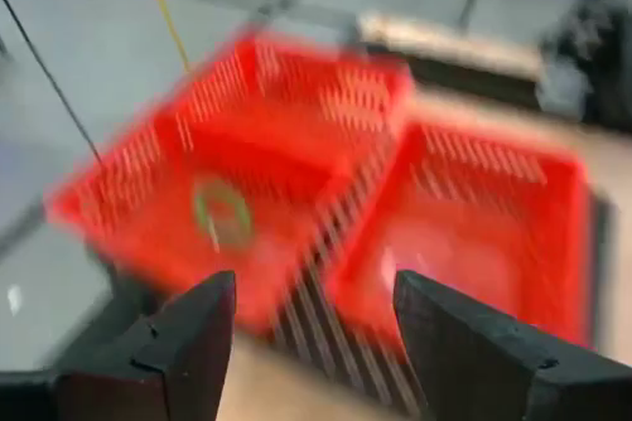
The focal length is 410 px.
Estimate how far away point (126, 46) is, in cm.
237.2
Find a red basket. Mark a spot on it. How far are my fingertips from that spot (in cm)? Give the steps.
Where the fingertips would meet: at (316, 283), depth ≈ 11.0 cm
Red basket: at (474, 214), depth ≈ 27.9 cm
Forward = object depth - fingertip depth = 27.9 - 11.0 = 16.9 cm
Right of the fingertips ≈ 12.5 cm
Down from the fingertips ≈ -1.7 cm
Straight-line distance = √(forward² + right² + down²) = √(16.9² + 12.5² + (-1.7)²) = 21.1 cm
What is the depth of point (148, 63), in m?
2.246
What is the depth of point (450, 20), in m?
2.367
